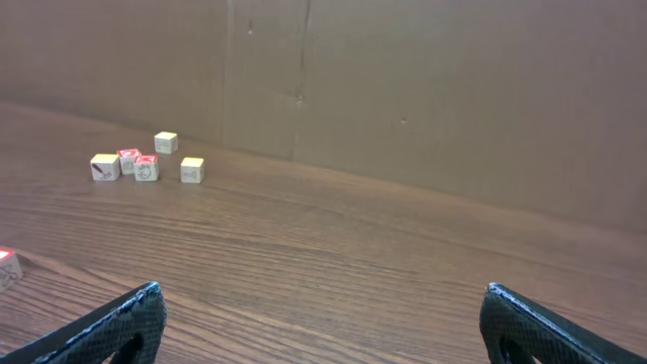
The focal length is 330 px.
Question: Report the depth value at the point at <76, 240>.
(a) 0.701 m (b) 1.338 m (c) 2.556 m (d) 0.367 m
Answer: (d) 0.367 m

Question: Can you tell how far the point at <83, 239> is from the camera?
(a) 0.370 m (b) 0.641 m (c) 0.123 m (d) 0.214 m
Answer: (a) 0.370 m

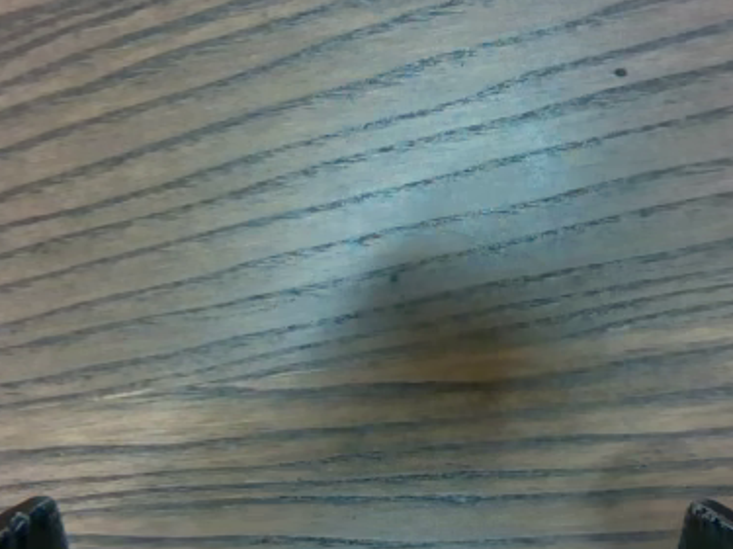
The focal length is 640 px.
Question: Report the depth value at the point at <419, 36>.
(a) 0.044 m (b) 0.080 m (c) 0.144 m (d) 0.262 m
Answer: (c) 0.144 m

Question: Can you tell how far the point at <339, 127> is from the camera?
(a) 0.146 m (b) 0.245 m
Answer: (a) 0.146 m

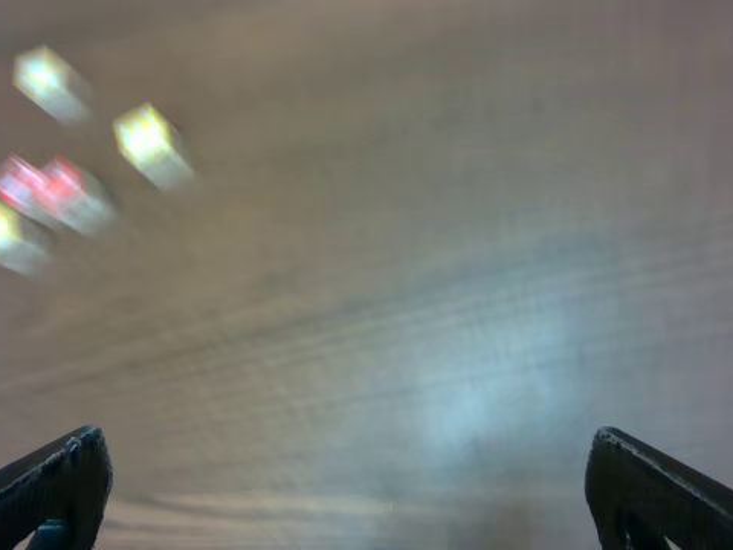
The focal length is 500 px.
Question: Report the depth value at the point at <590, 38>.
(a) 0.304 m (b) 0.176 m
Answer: (a) 0.304 m

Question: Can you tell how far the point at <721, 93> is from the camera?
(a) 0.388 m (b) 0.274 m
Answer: (b) 0.274 m

